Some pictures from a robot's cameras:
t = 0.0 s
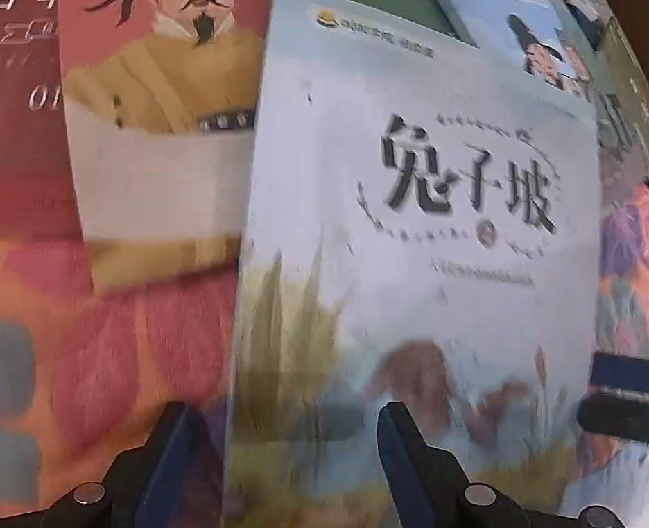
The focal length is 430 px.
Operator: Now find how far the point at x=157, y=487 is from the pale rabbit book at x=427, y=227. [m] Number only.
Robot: 0.114
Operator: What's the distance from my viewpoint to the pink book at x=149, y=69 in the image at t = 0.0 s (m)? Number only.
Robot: 0.119
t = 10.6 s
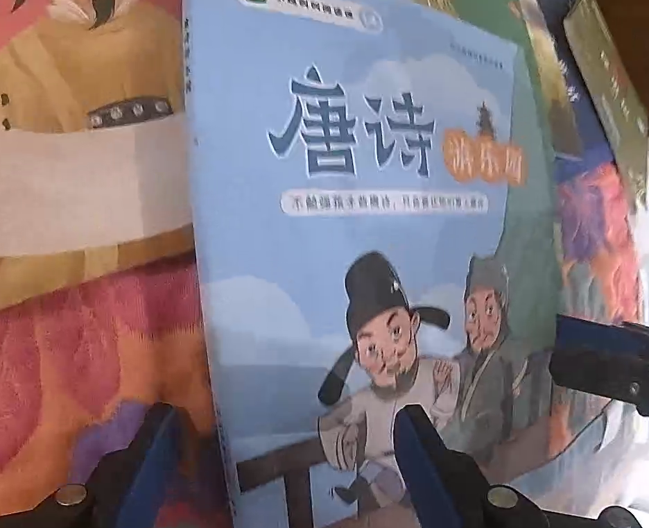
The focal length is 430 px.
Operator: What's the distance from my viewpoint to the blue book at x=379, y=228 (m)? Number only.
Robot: 0.140
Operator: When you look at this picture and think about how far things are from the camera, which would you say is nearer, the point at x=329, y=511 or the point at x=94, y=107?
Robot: point at x=94, y=107
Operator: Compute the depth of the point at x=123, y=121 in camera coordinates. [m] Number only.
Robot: 0.104
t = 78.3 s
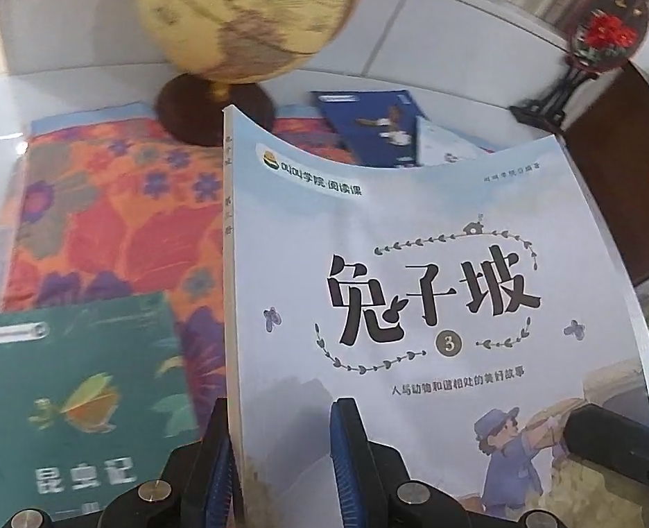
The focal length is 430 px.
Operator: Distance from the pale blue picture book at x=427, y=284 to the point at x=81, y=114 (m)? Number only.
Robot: 0.430
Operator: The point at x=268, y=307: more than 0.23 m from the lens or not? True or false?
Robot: False
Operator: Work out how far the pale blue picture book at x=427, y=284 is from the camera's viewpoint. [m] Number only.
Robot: 0.161
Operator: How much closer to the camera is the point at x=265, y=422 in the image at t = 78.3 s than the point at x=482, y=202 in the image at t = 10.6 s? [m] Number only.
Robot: 0.061
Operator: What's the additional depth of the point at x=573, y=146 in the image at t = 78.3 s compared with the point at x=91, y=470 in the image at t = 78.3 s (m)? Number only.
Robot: 0.565
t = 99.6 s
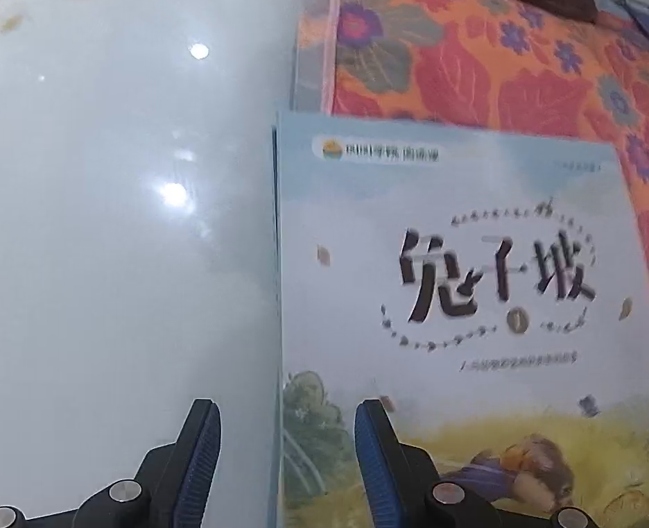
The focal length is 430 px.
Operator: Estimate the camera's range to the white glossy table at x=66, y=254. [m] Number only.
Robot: 0.217
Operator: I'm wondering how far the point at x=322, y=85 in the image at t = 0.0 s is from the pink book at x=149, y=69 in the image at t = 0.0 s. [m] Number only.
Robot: 0.057
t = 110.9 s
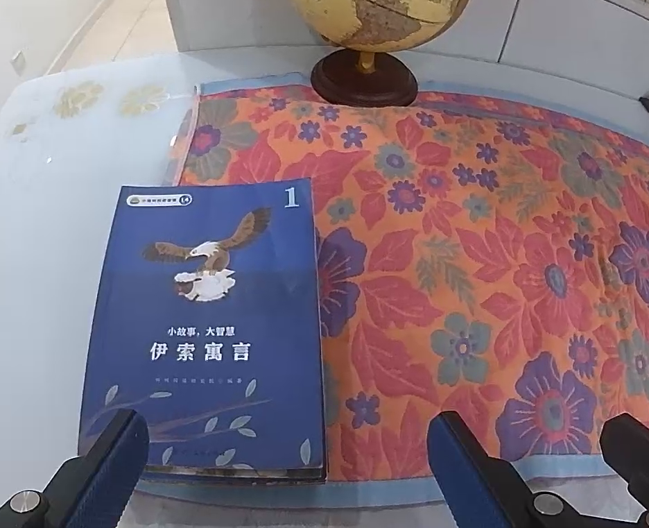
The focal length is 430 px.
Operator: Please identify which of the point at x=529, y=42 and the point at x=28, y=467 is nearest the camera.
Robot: point at x=28, y=467
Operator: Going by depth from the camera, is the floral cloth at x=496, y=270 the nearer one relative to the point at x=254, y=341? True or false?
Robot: False
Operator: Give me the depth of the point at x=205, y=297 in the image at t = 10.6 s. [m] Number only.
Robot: 0.112
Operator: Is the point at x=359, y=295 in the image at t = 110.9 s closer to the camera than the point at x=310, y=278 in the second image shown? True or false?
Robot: False
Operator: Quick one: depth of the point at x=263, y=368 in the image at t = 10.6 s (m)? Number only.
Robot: 0.119
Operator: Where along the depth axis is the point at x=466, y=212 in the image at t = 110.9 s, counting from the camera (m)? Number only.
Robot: 0.426
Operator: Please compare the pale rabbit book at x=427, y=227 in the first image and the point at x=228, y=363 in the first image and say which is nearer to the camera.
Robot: point at x=228, y=363 in the first image
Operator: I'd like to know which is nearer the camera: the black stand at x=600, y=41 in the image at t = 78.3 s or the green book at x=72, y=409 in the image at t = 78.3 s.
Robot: green book
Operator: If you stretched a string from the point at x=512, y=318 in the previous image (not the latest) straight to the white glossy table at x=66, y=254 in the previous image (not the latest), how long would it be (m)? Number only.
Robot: 0.232
